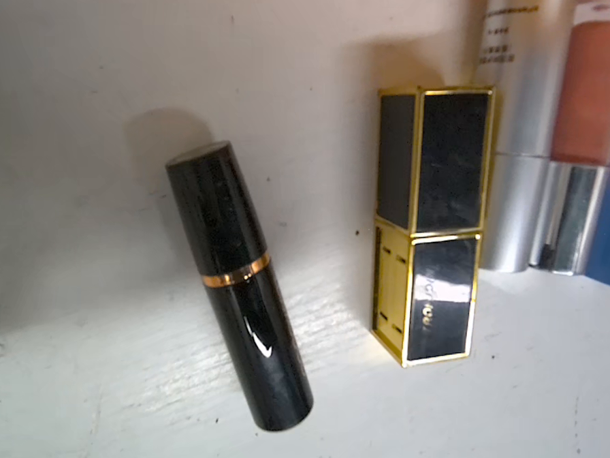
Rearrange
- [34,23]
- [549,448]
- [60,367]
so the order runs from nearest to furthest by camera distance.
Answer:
1. [34,23]
2. [60,367]
3. [549,448]

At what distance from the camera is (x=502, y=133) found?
13.7 centimetres

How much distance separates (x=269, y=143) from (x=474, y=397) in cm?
11.9

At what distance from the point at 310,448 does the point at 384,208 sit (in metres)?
0.083

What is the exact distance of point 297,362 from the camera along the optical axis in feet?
0.444

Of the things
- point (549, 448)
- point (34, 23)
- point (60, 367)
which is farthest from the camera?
point (549, 448)

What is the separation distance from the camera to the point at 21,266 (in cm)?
11.8

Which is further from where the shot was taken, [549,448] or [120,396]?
[549,448]

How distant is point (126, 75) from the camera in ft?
0.379

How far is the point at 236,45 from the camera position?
123mm

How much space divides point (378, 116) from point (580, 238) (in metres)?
0.073

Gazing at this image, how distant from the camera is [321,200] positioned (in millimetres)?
142

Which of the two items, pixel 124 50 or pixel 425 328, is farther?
pixel 425 328

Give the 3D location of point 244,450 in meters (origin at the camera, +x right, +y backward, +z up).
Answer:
(-0.021, -0.153, -0.070)

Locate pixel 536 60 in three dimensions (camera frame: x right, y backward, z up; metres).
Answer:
(0.063, -0.133, 0.043)

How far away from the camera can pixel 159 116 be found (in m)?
0.121

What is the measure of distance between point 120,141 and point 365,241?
8.0 centimetres

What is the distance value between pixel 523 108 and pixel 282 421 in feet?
0.356

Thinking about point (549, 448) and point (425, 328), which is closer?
point (425, 328)

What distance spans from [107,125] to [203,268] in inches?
1.71

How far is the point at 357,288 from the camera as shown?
15.3 cm

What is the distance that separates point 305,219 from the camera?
14.2cm

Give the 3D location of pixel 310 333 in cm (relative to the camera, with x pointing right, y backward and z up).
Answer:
(0.1, -15.1, -3.2)
